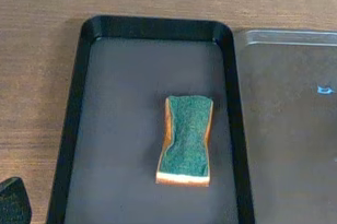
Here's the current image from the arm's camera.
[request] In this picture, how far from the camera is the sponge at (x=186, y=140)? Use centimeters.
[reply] 37.6 centimeters.
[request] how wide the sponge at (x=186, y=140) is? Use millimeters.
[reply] 49 millimeters.
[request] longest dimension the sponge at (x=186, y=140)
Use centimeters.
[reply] 9.7 centimeters.
